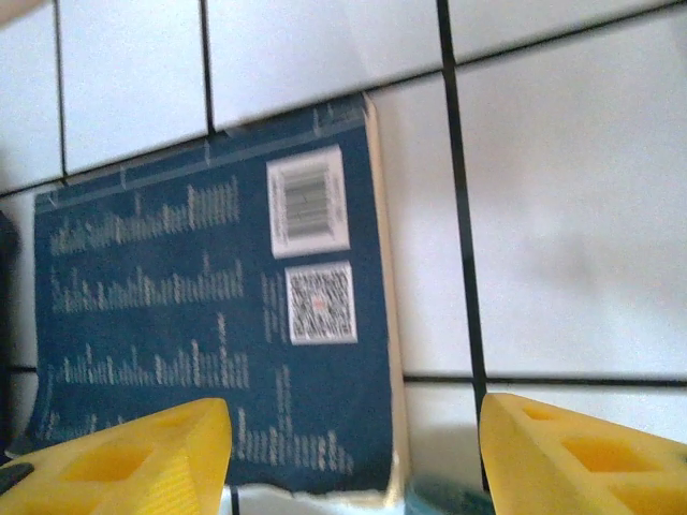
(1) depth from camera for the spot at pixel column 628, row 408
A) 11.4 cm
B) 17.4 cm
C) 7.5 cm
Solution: A
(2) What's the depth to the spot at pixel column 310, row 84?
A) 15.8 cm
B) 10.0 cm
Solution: A
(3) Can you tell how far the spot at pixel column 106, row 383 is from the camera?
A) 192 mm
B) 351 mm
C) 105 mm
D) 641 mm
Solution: A
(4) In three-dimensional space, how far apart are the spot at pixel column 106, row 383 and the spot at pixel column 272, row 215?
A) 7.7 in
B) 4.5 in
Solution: B
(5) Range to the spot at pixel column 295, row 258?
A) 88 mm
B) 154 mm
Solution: B
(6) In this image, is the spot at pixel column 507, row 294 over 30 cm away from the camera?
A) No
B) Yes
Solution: A
